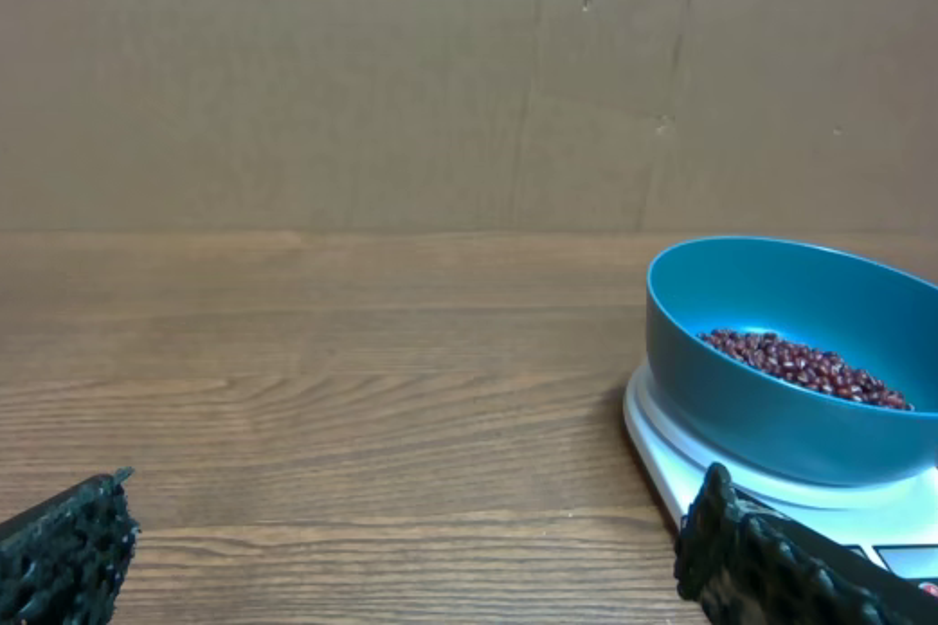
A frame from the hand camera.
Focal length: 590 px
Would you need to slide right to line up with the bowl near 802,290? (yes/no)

yes

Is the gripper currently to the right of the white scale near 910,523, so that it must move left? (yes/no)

no

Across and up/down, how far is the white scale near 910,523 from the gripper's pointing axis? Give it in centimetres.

right 23.6, down 14.4

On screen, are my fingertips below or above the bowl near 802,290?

below

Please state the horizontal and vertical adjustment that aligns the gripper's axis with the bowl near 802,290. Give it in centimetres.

right 23.9, down 8.0

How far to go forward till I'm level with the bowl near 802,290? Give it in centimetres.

25.7

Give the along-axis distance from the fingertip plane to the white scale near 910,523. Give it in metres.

0.132

